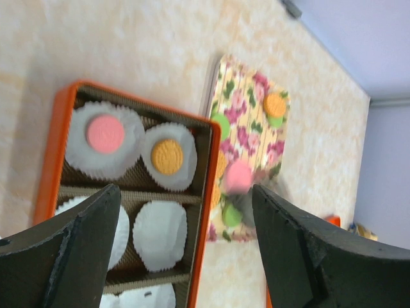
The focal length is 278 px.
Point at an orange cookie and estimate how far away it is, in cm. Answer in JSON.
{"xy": [169, 156], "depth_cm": 37.4}
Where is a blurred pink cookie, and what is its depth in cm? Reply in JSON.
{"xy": [238, 175], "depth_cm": 48.5}
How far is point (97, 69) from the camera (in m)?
0.32
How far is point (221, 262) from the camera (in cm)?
47.9
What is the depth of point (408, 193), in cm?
81.7
